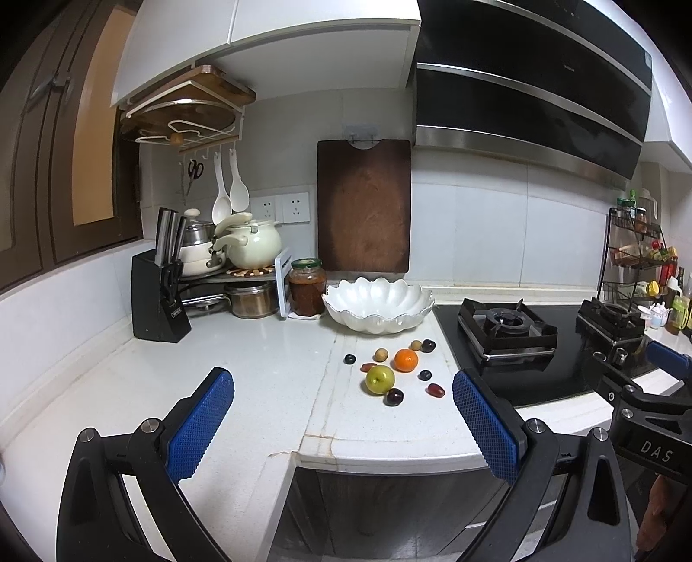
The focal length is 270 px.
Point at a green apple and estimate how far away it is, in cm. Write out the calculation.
Location: (379, 379)
Edges: (365, 380), (395, 380)
Apparent span = 395 - 365 = 30 px
True span ≈ 4.8 cm
Depth = focal length · true span / apparent span = 270 · 4.8 / 30 = 43.2 cm
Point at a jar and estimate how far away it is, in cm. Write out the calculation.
Location: (306, 293)
Edges: (307, 258), (307, 317)
Apparent span = 317 - 258 = 59 px
True span ≈ 15.7 cm
Depth = focal length · true span / apparent span = 270 · 15.7 / 59 = 71.8 cm
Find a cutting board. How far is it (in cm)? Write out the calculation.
Location: (364, 205)
Edges: (317, 209), (410, 209)
Apparent span = 410 - 317 = 93 px
True span ≈ 26.7 cm
Depth = focal length · true span / apparent span = 270 · 26.7 / 93 = 77.5 cm
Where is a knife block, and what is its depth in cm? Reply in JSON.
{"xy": [160, 298], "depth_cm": 52.8}
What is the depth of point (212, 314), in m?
0.75
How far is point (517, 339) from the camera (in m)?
0.46
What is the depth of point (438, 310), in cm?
71.9
